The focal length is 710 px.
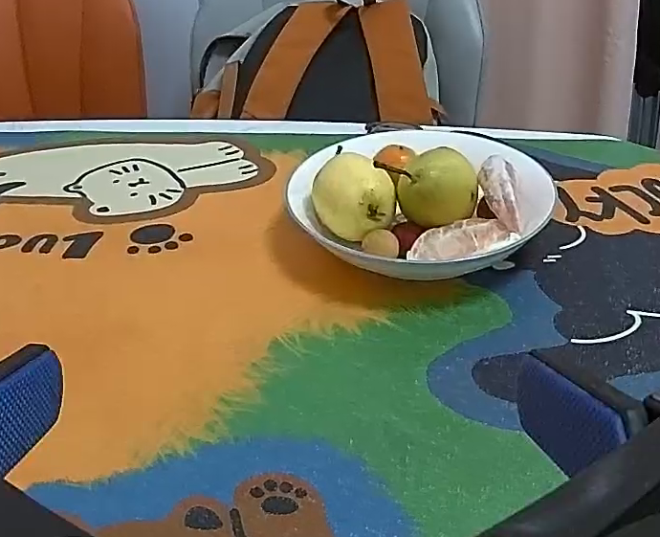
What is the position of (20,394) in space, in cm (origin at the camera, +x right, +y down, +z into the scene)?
(-5.2, 2.3, 11.2)

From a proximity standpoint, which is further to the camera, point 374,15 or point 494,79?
point 494,79

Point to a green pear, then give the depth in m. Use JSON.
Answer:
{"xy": [438, 184], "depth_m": 0.489}

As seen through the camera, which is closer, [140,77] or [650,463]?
[650,463]

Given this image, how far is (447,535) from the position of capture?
0.329 metres

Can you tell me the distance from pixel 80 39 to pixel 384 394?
1.065 m

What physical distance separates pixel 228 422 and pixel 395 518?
4.47 inches

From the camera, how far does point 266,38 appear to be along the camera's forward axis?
3.307 ft

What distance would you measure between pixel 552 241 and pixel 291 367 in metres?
0.233

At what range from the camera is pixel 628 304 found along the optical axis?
0.464m

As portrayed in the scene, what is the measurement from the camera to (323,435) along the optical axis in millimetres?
390

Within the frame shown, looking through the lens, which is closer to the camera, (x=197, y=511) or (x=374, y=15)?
(x=197, y=511)

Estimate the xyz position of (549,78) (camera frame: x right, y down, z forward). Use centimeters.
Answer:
(56.5, -47.1, 171.0)

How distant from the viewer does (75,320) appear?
0.479m

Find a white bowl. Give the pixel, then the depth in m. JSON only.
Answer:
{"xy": [314, 219], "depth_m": 0.529}

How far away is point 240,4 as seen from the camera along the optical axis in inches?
42.05

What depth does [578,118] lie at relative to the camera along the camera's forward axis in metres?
1.768

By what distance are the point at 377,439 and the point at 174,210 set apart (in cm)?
31.2

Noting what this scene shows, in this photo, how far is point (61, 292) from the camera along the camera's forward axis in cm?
50.8

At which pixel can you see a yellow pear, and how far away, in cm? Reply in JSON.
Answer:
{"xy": [354, 195], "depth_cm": 50.0}
